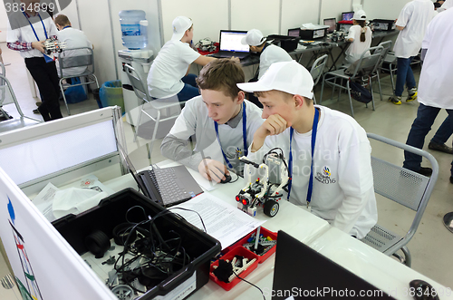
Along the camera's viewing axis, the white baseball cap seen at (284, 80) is 150 centimeters out.
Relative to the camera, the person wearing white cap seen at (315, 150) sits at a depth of 165 centimeters.
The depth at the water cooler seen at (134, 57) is 388 centimeters.
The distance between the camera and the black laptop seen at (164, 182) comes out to 167 centimeters.
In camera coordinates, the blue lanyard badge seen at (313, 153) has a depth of 165 centimeters.
